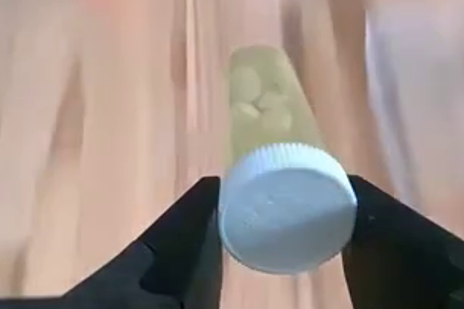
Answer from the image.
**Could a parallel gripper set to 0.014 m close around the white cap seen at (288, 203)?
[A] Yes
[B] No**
B

